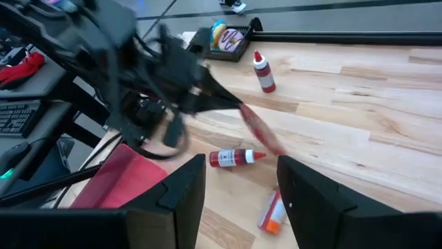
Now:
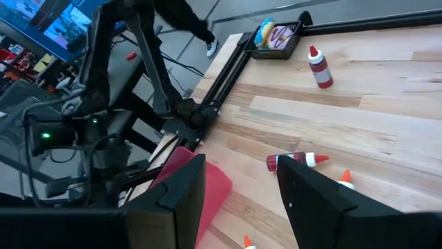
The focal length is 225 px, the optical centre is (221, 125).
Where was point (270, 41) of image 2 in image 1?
[221, 42]
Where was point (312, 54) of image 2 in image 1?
[257, 60]
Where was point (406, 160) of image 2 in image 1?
[329, 162]
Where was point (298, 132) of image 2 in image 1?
[241, 133]
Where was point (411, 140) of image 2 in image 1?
[335, 145]
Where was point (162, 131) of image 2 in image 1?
[105, 126]
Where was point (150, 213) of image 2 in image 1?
on the gripper
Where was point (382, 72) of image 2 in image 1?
[316, 82]
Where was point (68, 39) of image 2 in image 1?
out of view
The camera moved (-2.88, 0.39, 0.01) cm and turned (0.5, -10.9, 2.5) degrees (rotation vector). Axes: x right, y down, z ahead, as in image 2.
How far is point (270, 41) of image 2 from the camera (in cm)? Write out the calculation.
In image 1: (221, 42)
Lens distortion: small
With the camera's turn undone = (221, 42) rotated by (-0.5, 10.9, -2.5) degrees = (261, 42)
Parallax in x = 261 - 270 = -9 px, too small to triangulate
Depth by eye ~ 64.7 cm
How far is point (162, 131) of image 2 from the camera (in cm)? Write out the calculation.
In image 1: (105, 126)
Lens distortion: small
With the camera's turn undone = (105, 126) rotated by (-0.5, 10.9, -2.5) degrees = (155, 132)
Parallax in x = 155 - 162 = -7 px, too small to triangulate
Depth by eye ~ 79.5 cm
